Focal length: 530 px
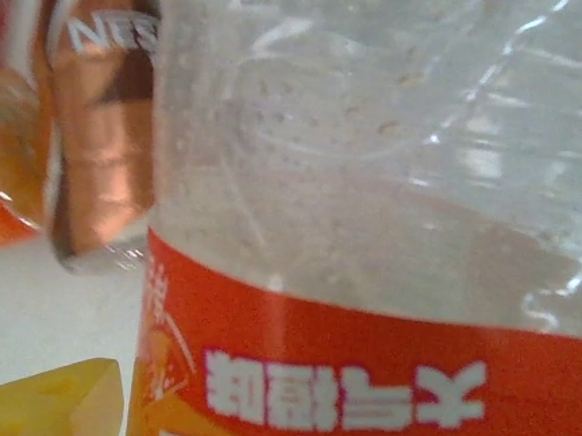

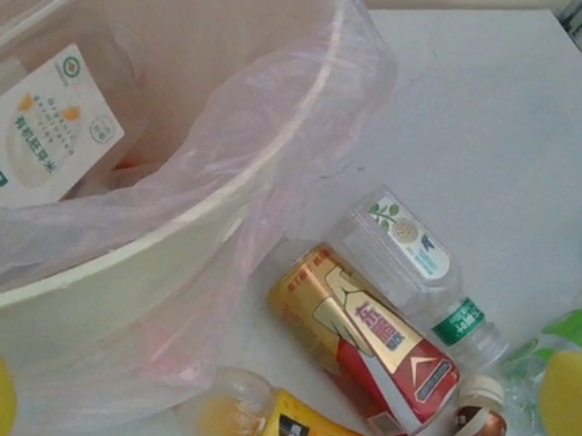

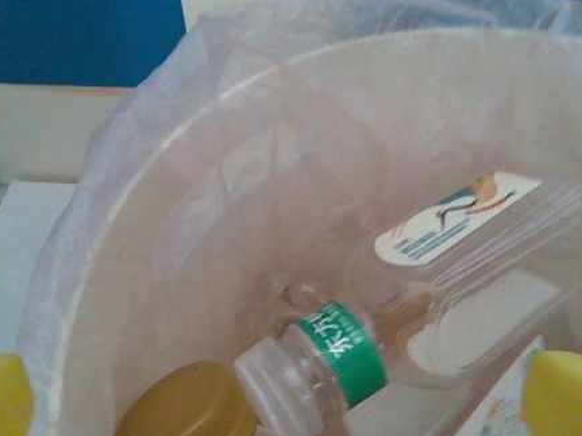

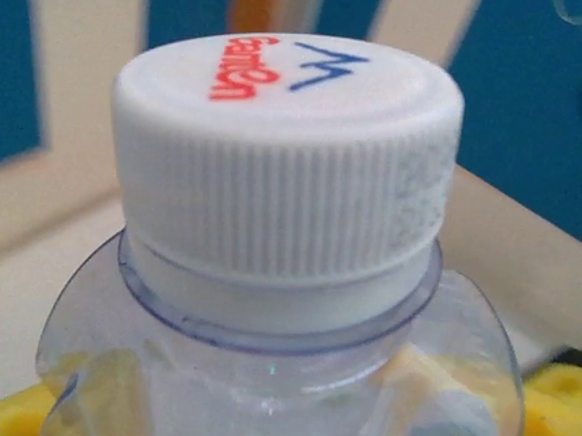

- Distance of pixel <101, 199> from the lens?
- approx. 0.697 m
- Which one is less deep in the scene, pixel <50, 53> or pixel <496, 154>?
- pixel <50, 53>
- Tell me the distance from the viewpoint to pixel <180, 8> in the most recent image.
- approx. 0.599 m
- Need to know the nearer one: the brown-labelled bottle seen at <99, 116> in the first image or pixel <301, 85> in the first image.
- pixel <301, 85> in the first image
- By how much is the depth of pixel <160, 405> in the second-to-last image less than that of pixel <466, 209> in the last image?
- 0.600 m
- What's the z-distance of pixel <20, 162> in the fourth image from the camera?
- approx. 0.550 m
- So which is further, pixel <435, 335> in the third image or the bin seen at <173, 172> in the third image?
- pixel <435, 335> in the third image
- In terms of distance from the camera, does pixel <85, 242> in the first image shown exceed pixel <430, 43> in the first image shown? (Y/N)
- Y
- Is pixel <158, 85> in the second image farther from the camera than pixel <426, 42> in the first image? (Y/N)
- Y
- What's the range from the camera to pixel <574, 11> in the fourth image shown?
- approx. 0.567 m
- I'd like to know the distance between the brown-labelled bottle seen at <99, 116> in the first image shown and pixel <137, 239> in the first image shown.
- approx. 0.040 m
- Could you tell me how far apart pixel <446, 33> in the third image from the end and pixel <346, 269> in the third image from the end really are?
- approx. 0.415 m
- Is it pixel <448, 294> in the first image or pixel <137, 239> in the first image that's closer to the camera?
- pixel <448, 294> in the first image
